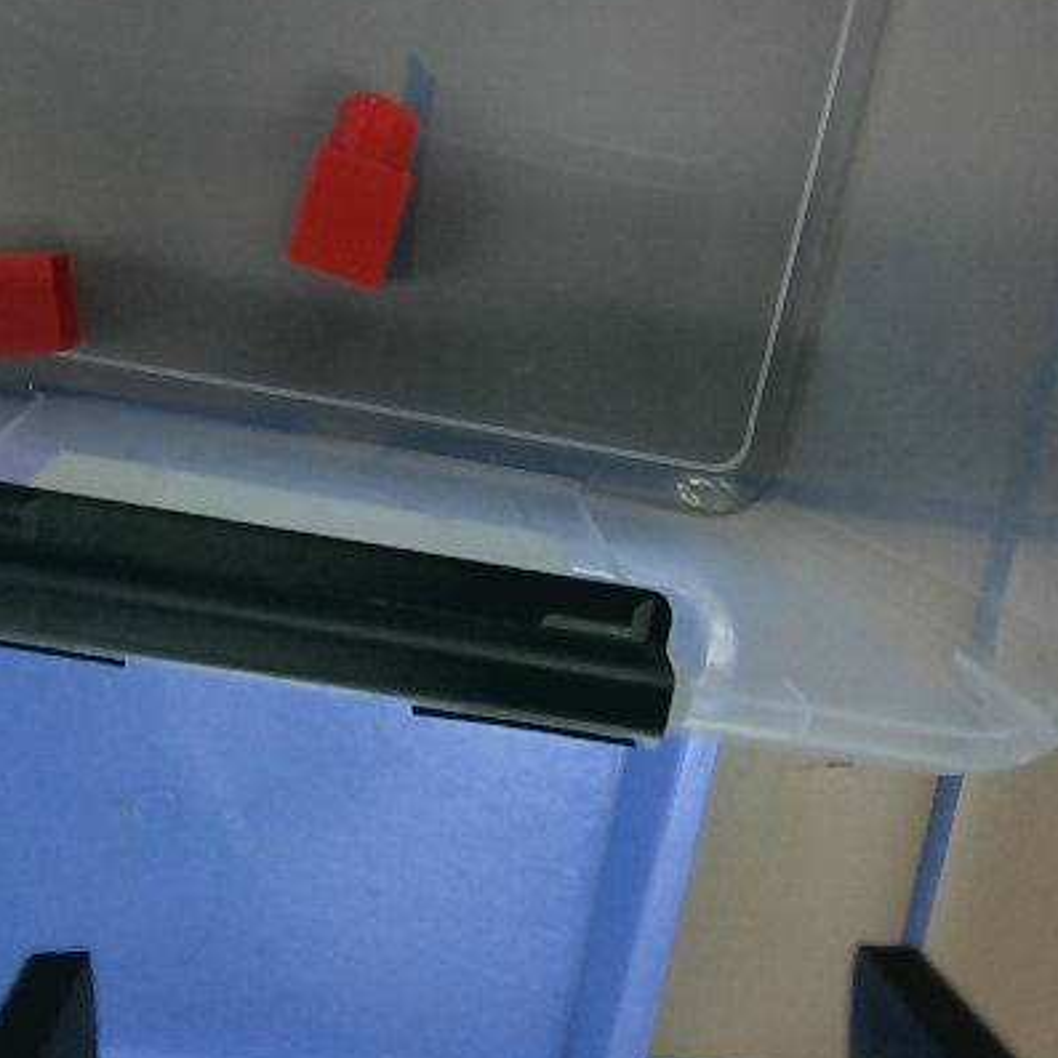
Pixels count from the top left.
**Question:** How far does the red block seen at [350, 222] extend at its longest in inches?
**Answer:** 2.3 inches.

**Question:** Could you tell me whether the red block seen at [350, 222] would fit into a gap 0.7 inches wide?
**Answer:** No.

